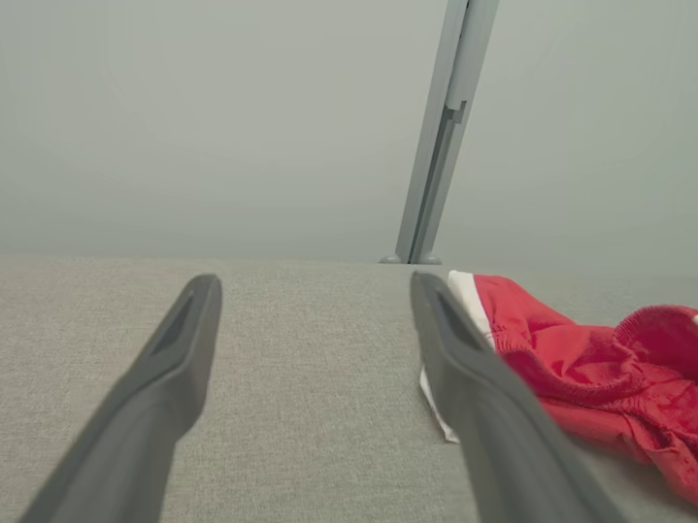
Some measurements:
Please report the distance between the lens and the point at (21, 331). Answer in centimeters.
Looks like 30.5 cm.

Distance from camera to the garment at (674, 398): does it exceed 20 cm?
Yes

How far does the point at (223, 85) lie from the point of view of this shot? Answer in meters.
Somewhere near 0.626 m.

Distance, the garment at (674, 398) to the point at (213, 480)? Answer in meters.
Looks like 0.256 m.

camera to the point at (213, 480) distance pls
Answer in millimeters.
It's roughly 225 mm from the lens.

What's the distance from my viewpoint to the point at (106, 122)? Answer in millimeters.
That's 610 mm.

